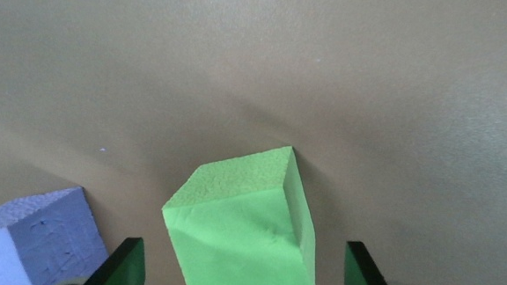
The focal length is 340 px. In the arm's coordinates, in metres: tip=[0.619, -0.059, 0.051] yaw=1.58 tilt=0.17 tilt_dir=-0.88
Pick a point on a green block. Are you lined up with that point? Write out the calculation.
Green block: pixel (239, 224)
Where the gripper would land: (245, 258)
Offset right in the picture ≈ -0.001 m
Offset up in the picture ≈ 0.020 m
Picture right, in the arm's axes = (cos(yaw), sin(yaw)) = (cos(1.58), sin(1.58)) = (-0.009, 1.000)
Picture up, in the arm's axes = (-sin(yaw), cos(yaw)) = (-1.000, -0.009)
Move = offset right × picture right + offset up × picture up = -0.001 × (-0.009, 1.000) + 0.020 × (-1.000, -0.009) = (-0.020, -0.001) m
Goal = tip + move = (0.619, -0.059) + (-0.020, -0.001) = (0.599, -0.060) m
Length of the move = √((-0.020)² + (-0.001)²) = 0.02002 m
Lined up (within 0.02 m)? 0.02002 ≥ 0.02, so no
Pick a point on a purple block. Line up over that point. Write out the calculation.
Purple block: pixel (41, 240)
Where the gripper would land: (245, 258)
Offset right in the picture ≈ -0.123 m
Offset up in the picture ≈ -0.005 m (as if seen from straight overhead; perspective puts the point's pixel above the landing spot)
Picture right, in the arm's axes = (cos(yaw), sin(yaw)) = (cos(1.58), sin(1.58)) = (-0.009, 1.000)
Picture up, in the arm's axes = (-sin(yaw), cos(yaw)) = (-1.000, -0.009)
Move = offset right × picture right + offset up × picture up = -0.123 × (-0.009, 1.000) + (-0.005) × (-1.000, -0.009) = (0.006, -0.123) m
Goal = tip + move = (0.619, -0.059) + (0.006, -0.123) = (0.625, -0.182) m
Length of the move = √(0.006² + (-0.123)²) = 0.123 m
Already lined up (within 0.02 m)? 0.123 ≥ 0.02, so no
